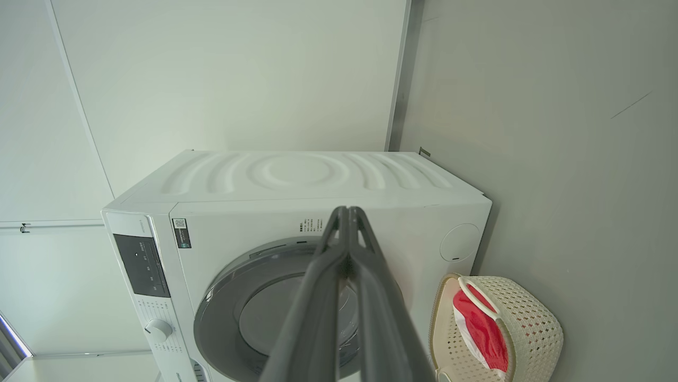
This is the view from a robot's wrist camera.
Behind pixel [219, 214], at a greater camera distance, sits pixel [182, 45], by 12.3 inches.
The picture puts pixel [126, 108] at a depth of 29.9 inches.
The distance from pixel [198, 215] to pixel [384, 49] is 27.7 inches.
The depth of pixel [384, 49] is 31.0 inches.
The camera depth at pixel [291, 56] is 29.4 inches.
